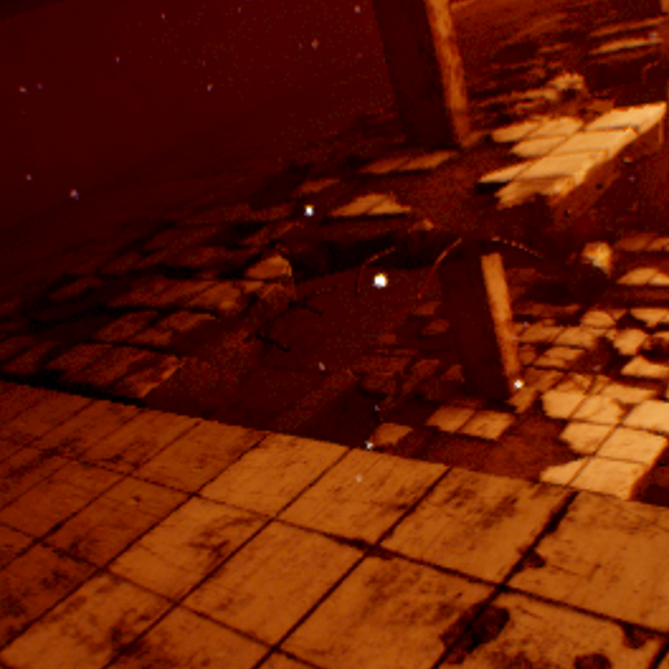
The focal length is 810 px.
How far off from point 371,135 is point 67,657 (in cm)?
870

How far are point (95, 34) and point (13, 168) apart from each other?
8.97 feet

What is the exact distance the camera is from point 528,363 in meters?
10.3

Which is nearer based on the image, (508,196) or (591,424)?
(508,196)

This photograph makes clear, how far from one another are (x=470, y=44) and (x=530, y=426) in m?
9.00

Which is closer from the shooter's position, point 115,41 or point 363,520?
point 363,520

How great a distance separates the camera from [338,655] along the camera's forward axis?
8.22ft

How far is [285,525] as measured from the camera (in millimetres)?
3275

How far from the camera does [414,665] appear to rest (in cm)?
237

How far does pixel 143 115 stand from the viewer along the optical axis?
48.8 ft

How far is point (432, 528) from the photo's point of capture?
298 cm

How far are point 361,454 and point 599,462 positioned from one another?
5.06 m

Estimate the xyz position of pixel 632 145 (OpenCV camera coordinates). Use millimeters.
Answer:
(2449, -1486, 7040)

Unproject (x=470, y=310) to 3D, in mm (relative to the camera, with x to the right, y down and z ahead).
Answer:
(1529, -201, 9342)

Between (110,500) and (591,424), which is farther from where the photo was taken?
(591,424)

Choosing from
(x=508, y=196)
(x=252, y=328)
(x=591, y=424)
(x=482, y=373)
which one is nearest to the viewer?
(x=252, y=328)

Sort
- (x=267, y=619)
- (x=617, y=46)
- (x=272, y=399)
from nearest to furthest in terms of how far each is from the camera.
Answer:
(x=267, y=619), (x=617, y=46), (x=272, y=399)

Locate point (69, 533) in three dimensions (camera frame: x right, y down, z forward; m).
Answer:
(-1.26, 0.96, 3.74)

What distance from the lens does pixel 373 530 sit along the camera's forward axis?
307 cm

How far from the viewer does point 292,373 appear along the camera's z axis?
1230cm

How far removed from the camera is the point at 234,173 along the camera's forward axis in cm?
1120

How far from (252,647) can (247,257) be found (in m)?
4.73

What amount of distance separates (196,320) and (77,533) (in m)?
2.50
